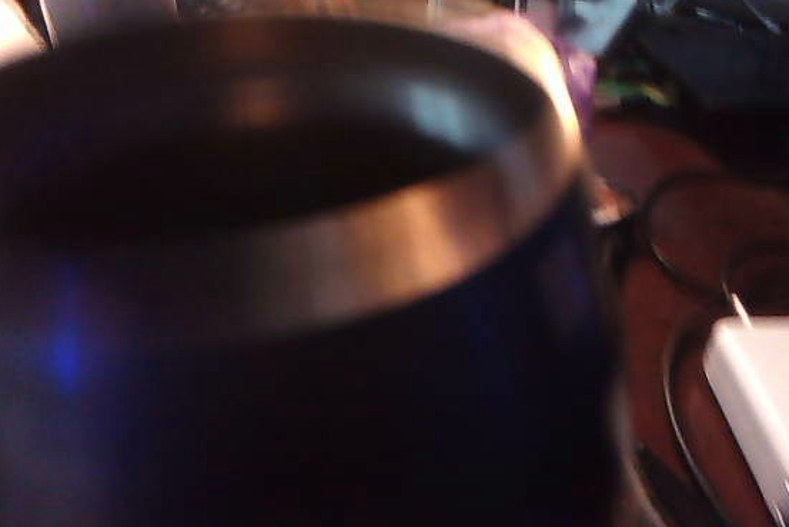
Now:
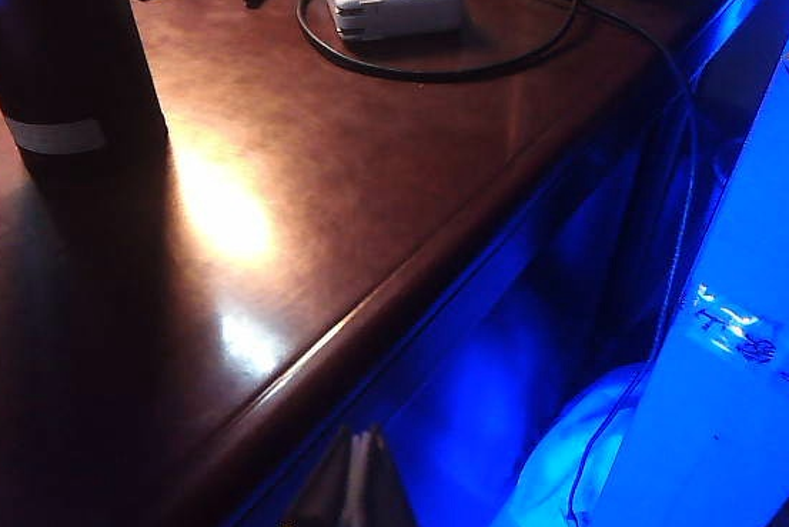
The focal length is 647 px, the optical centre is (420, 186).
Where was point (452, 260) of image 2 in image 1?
out of view
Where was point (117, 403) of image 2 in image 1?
out of view
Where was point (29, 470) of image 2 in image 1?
out of view
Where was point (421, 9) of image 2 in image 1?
out of view
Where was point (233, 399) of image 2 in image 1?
out of view
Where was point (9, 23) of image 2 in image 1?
out of view
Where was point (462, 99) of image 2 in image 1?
out of view
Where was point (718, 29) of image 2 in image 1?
out of view
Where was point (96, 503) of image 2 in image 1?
out of view
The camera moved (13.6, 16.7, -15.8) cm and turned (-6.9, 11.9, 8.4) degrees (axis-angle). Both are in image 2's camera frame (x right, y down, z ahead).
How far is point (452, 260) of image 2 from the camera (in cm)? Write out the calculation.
In image 1: out of view, so can't triangulate
Estimated depth ≈ 26.6 cm
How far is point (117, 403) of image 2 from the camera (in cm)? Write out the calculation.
In image 1: out of view, so can't triangulate
Estimated depth ≈ 20.9 cm
